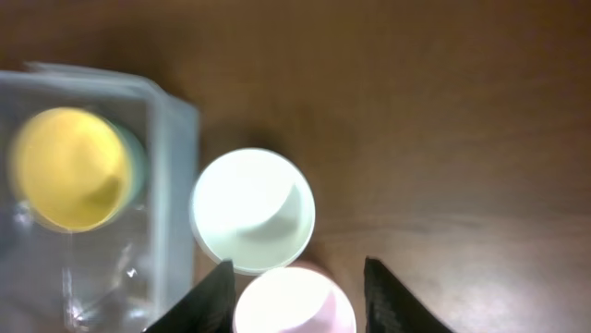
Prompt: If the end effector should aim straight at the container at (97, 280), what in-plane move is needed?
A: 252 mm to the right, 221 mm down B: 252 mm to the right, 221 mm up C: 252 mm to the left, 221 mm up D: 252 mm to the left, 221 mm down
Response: D: 252 mm to the left, 221 mm down

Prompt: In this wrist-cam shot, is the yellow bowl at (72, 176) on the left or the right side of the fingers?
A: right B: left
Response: B: left

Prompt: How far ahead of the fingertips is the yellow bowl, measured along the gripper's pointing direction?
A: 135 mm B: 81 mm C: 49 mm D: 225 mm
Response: D: 225 mm

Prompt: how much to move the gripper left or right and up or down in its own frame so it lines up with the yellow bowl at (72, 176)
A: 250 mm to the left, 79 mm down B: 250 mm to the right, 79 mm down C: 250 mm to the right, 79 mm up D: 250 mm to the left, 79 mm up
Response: A: 250 mm to the left, 79 mm down

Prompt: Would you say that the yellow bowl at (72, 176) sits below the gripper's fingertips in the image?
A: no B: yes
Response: A: no

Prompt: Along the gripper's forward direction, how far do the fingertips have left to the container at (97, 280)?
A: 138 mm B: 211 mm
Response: B: 211 mm

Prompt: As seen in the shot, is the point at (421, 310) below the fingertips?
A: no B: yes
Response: B: yes

